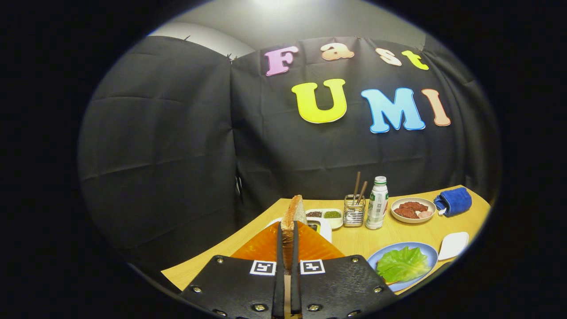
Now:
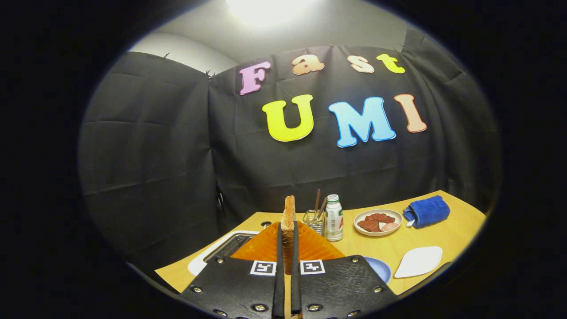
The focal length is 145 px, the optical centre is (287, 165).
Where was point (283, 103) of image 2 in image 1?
[314, 85]
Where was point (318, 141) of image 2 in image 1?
[350, 125]
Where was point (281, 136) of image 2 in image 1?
[312, 117]
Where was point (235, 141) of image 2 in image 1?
[261, 122]
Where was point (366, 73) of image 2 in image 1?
[395, 65]
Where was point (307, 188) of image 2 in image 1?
[338, 173]
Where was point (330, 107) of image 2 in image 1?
[363, 93]
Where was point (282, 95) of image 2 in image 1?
[312, 78]
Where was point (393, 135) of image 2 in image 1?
[423, 126]
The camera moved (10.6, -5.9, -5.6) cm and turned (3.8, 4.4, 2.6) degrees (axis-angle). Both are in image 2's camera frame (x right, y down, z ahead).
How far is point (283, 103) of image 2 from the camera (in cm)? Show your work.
Same point in image 1: (314, 85)
Lens distortion: too large to triangulate
Estimated depth ≈ 84.1 cm
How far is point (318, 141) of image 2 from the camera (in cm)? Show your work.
Same point in image 1: (350, 125)
Lens distortion: too large to triangulate
Estimated depth ≈ 79.8 cm
